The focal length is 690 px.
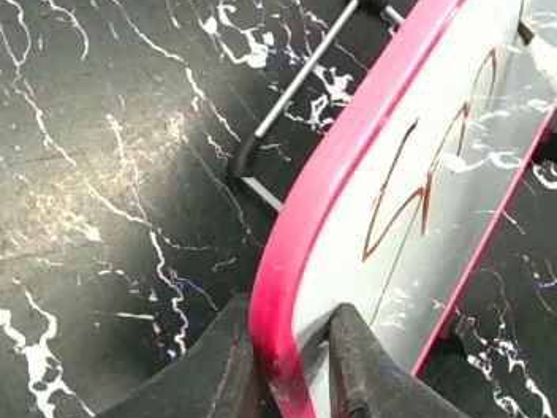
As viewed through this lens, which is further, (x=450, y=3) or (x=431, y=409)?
(x=450, y=3)

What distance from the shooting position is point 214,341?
0.370 feet

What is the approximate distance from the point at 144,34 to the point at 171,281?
0.129m

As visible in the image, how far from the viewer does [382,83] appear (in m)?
0.111

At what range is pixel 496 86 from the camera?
0.198 meters

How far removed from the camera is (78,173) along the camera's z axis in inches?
13.19

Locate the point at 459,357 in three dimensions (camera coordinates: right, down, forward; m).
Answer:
(0.109, 0.089, 0.403)

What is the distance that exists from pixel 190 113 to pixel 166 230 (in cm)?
6.4

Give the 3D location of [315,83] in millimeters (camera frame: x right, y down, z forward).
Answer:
(22, -72, 397)

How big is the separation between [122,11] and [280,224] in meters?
0.283

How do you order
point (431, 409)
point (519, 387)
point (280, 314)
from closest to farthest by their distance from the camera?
point (431, 409)
point (280, 314)
point (519, 387)

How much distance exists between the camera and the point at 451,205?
0.711ft

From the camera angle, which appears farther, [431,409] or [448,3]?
[448,3]

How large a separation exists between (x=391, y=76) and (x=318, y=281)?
3.6 centimetres

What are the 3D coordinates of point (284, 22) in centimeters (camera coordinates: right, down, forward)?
(0.4, -10.6, 39.6)

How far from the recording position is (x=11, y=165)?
0.323 m

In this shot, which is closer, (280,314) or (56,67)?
(280,314)

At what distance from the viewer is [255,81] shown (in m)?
0.382

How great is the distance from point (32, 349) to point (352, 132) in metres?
0.251

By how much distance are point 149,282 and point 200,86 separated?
108 millimetres

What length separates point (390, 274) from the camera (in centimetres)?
17.7

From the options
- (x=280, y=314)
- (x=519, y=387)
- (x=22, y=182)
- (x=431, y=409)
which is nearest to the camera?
(x=431, y=409)

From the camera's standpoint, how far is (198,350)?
0.108m
